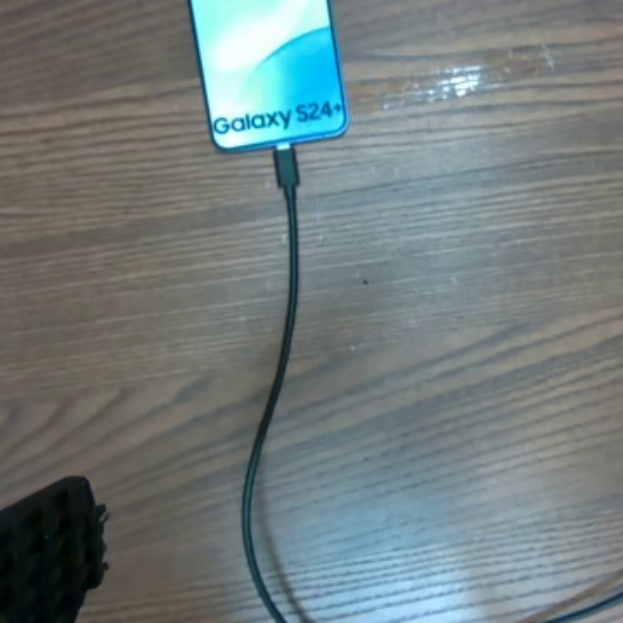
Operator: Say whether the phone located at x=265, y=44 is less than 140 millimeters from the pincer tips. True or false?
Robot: false
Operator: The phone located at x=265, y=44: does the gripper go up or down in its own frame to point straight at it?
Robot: up
